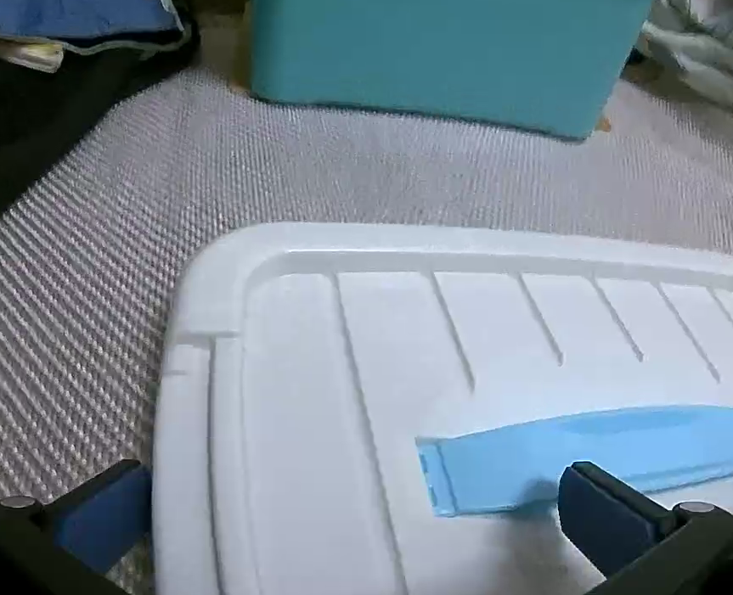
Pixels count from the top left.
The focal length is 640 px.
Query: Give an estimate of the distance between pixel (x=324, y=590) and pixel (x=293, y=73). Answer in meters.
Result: Roughly 0.275 m.
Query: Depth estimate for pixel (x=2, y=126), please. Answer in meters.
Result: Maybe 0.247 m.
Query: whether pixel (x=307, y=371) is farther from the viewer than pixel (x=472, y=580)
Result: Yes.
